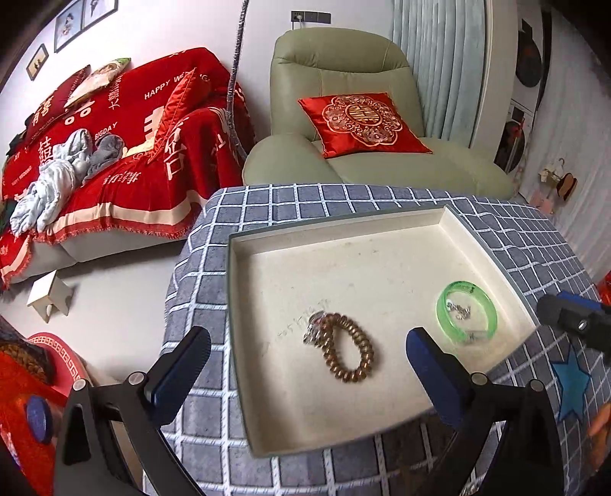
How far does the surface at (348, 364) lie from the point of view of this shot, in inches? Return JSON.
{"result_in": 7.0}
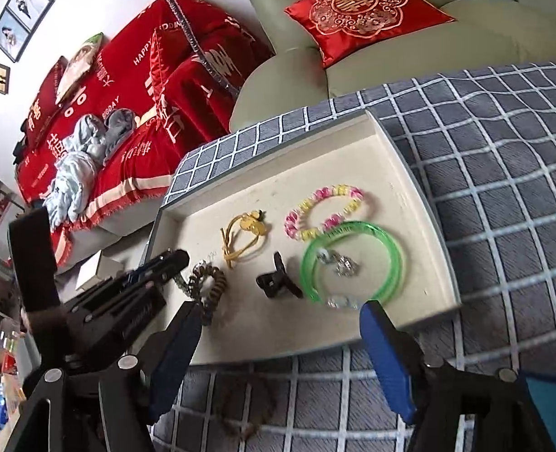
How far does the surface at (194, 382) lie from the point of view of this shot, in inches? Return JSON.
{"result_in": 8.6}
